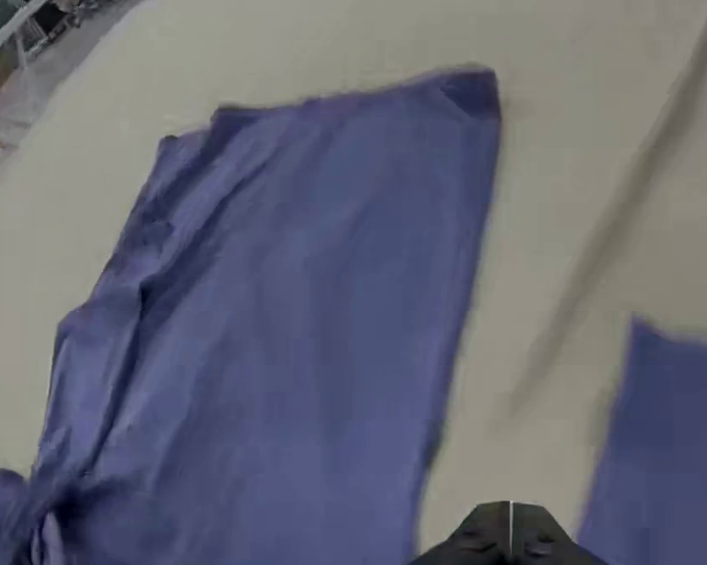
Depth estimate for the spot at pixel <607, 220>, please.
The distance from the camera to the spot at pixel <607, 220> is 25.1 cm.
Estimate how far from the lens the spot at pixel <553, 466> is.
The distance between the lens and the spot at pixel <553, 466> is 19.7 cm.
Checking: how far is the spot at pixel <479, 102> from my camera right now?
The camera sees the spot at pixel <479, 102> at a depth of 35.4 cm.
